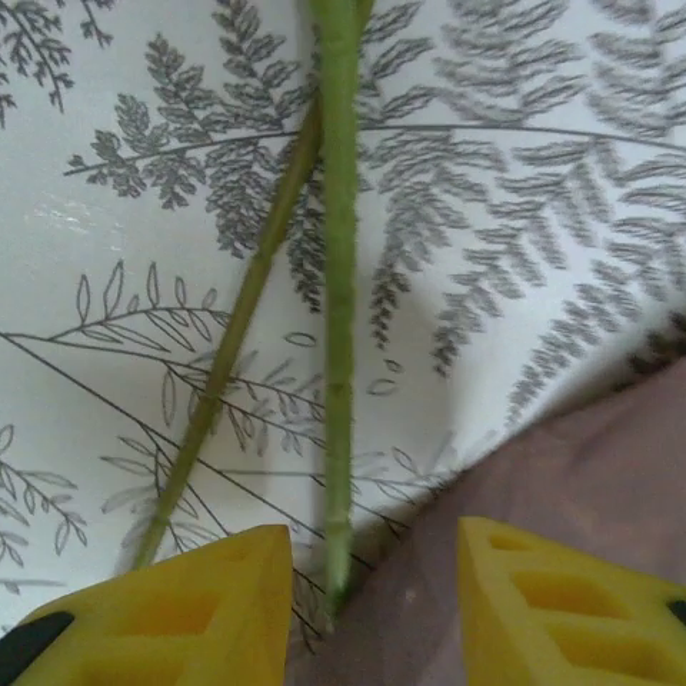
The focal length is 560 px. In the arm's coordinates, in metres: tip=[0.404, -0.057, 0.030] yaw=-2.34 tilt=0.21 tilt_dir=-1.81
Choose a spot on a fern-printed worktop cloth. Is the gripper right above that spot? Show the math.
Fern-printed worktop cloth: at (588, 167)
Where the gripper would land: (357, 503)
Offset right in the picture ≈ 0.038 m
Offset up in the picture ≈ 0.059 m
Picture right, in the arm's axes = (cos(yaw), sin(yaw)) = (cos(-2.34), sin(-2.34)) = (-0.696, -0.718)
Picture up, in the arm's axes = (-sin(yaw), cos(yaw)) = (0.718, -0.696)
Move = offset right · picture right + offset up · picture up = 0.038 · (-0.696, -0.718) + 0.059 · (0.718, -0.696) = (0.016, -0.068) m
New position = tip + move = (0.404, -0.057) + (0.016, -0.068) = (0.420, -0.125) m
Distance to move = √(0.016² + (-0.068)²) = 0.070 m
Lined up (within 0.02 m)? 0.070 ≥ 0.02, so no
